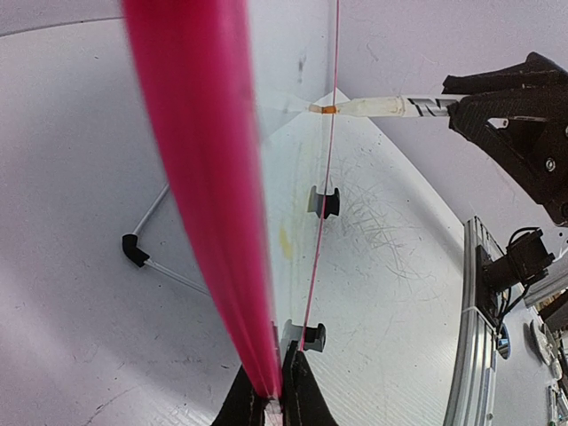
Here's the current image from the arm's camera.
Quick one: depth of the spot at <146, 214>?
Answer:
Around 22.7 cm.
what is distance of the spot at <477, 62> to the camera
Answer:
Close to 47.9 cm.
Which is nearer to us in this shot, the spot at <408, 374> or the spot at <186, 411>?
Answer:
That's the spot at <186, 411>.
What distance is the spot at <47, 147> from the camera at?
Answer:
It's roughly 20.3 cm from the lens.
Tell me the distance from the camera to the spot at <446, 25>.
Answer:
It's roughly 47.5 cm from the lens.
The spot at <186, 411> is how far from the spot at <475, 302>?
Answer:
Somewhere around 47.2 cm.
In this photo, does the spot at <475, 302> lie less than 80 cm from the point the shot was taken from? (Y/N)
Answer:
Y.
